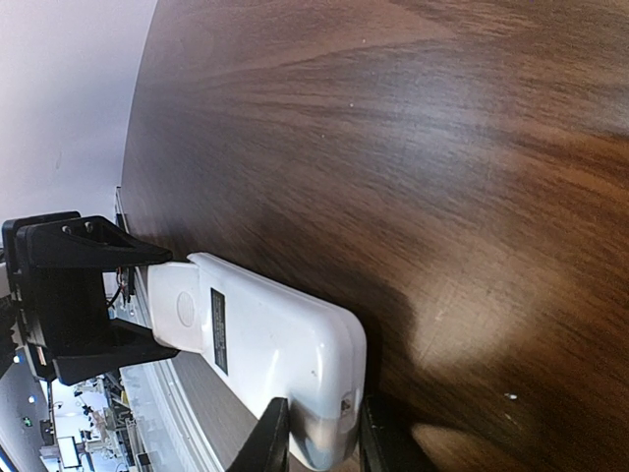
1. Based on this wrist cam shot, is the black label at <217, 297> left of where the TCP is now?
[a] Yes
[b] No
a
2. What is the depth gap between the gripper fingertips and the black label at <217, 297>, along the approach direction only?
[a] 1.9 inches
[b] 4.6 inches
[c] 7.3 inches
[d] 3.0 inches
a
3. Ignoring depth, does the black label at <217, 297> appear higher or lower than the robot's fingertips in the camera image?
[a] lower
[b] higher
b
